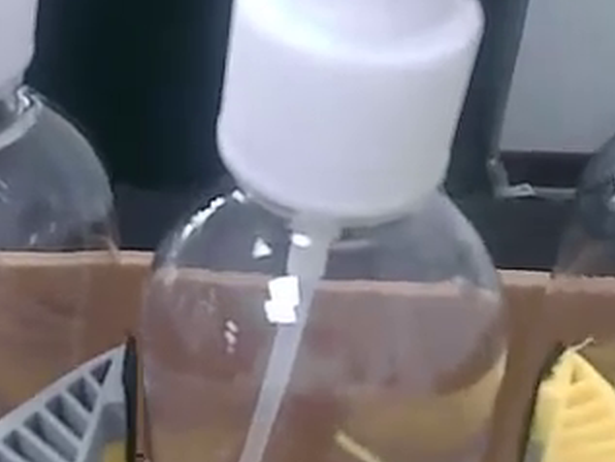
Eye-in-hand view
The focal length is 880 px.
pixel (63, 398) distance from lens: 4.3 inches
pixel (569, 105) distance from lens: 66.6 inches
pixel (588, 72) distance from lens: 65.3 inches
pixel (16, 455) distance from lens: 3.9 inches
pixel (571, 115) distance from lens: 67.0 inches
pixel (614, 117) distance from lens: 66.5 inches
